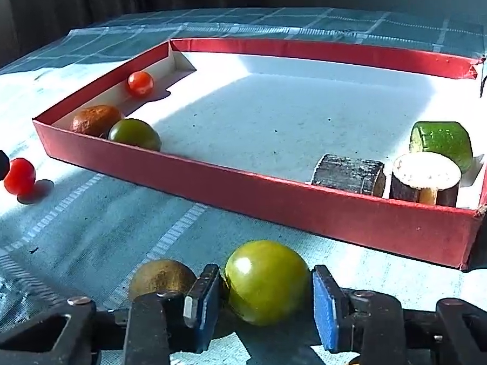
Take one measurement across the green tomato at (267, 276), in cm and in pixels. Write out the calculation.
Actual size: about 3.3 cm
Edge pixels: (261, 239), (275, 324)
Apparent size = sqrt((275 - 261)^2 + (324 - 239)^2) = 86 px
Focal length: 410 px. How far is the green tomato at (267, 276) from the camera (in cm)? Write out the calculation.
Distance from the camera = focal length * actual size / apparent size = 410 * 3.3 / 86 = 15.7 cm
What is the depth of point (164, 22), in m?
0.660
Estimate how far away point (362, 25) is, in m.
0.515
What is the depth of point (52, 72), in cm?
50.3
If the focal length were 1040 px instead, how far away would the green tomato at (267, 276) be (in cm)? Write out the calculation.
Distance from the camera = focal length * actual size / apparent size = 1040 * 3.3 / 86 = 39.9 cm
